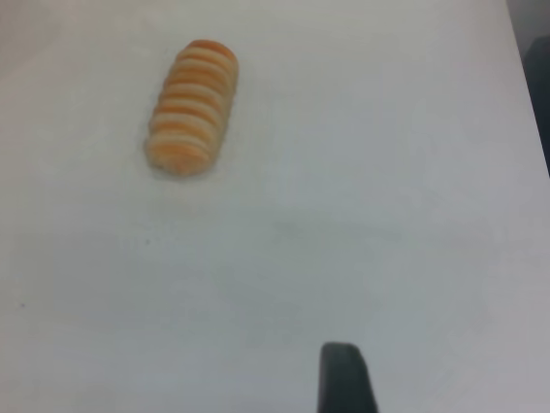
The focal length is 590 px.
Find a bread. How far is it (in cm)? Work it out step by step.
Position in the image: (191, 114)
Endpoints: (160, 96), (227, 119)
Size in pixels = sqrt((227 - 160)^2 + (119 - 96)^2) = 71 px
True size: about 6.1 cm
Depth = focal length * true size / size in pixels = 590 * 6.1 / 71 = 50.7 cm
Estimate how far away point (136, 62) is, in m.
0.57
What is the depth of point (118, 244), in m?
0.47
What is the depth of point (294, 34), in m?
0.62
